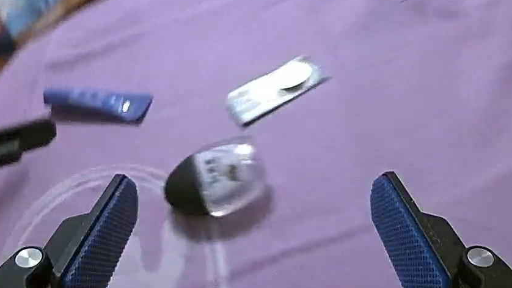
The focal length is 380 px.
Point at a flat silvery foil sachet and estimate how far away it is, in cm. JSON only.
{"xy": [278, 88], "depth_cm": 22.8}
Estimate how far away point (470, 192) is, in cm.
14.9
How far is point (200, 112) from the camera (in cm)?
23.3
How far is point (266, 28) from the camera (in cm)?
26.9
